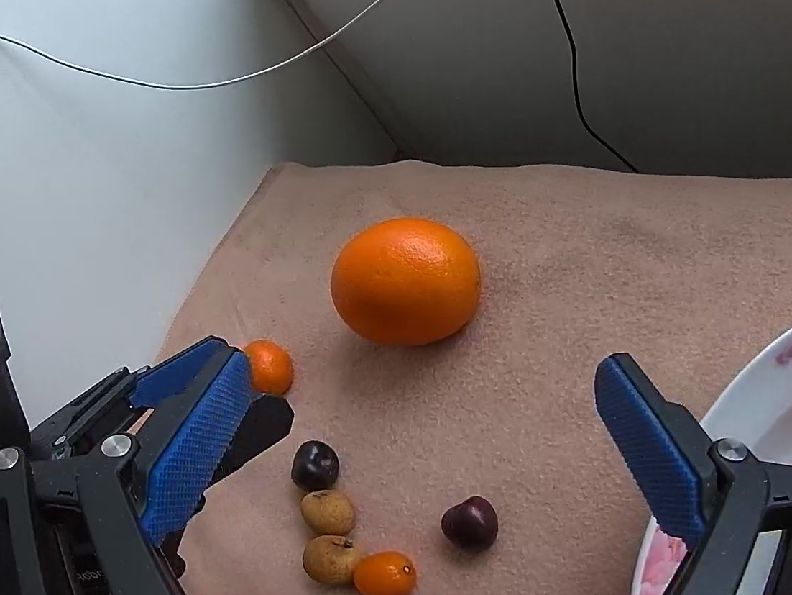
Any idea how wide the large orange at column 407, row 278 is? I need it in meters. Return JSON.
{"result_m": 0.071}
Between the large orange at column 407, row 278 and the floral white plate, which is at greater depth? Return JSON.
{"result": "large orange"}
